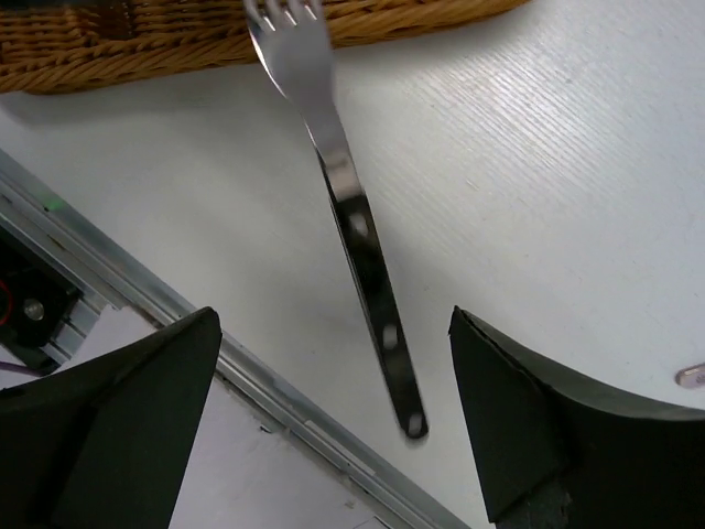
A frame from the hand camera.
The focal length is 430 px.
Q1. does the brown woven tray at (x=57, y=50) fall within 0.5 meters of gripper tips
Reply YES or NO.
A1. YES

